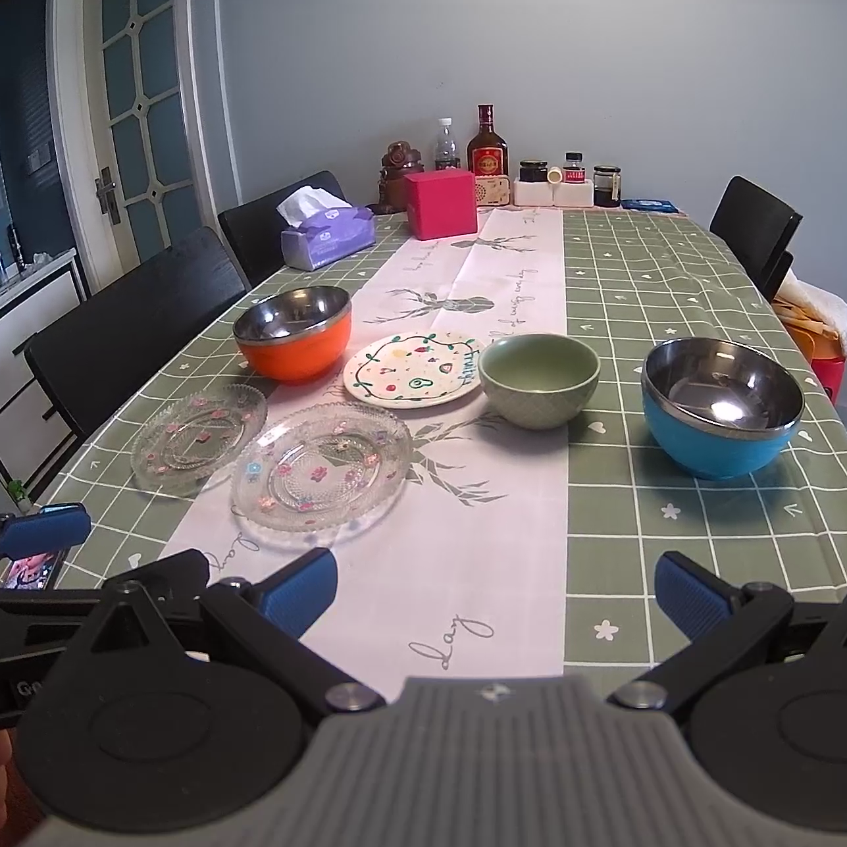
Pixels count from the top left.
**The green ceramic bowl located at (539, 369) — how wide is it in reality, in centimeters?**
8.7

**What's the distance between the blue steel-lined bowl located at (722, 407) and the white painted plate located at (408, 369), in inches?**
11.6

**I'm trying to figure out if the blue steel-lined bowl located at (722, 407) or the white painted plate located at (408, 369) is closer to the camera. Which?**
blue steel-lined bowl

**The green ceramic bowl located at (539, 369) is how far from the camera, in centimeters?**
43.3

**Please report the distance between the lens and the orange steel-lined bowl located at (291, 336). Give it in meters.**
0.419

